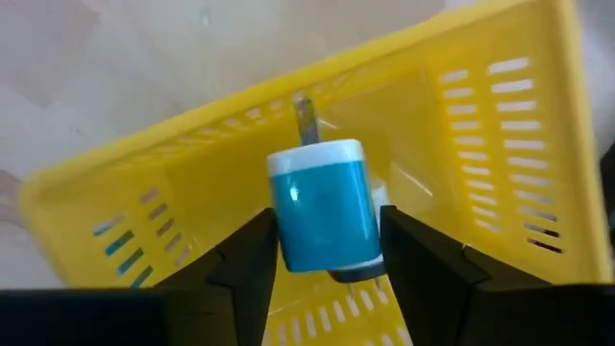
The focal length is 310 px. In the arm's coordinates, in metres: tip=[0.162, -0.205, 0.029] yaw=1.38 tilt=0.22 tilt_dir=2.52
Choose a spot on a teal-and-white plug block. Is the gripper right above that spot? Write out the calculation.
Teal-and-white plug block: pixel (325, 204)
Where the gripper would land: (336, 223)
Offset right in the image ≈ -0.007 m
Offset up in the image ≈ 0.011 m
Image right, in the arm's axes = (cos(yaw), sin(yaw)) = (cos(1.38), sin(1.38)) = (0.190, 0.982)
Image up, in the arm's axes = (-sin(yaw), cos(yaw)) = (-0.982, 0.190)
Move = offset right * image right + offset up * image up = -0.007 * (0.190, 0.982) + 0.011 * (-0.982, 0.190) = (-0.012, -0.005) m
Goal = tip + move = (0.162, -0.205) + (-0.012, -0.005) = (0.150, -0.210) m
Distance to move = sqrt((-0.012)^2 + (-0.005)^2) = 0.013 m
Lined up (within 0.02 m)? 0.013 < 0.02, so yes
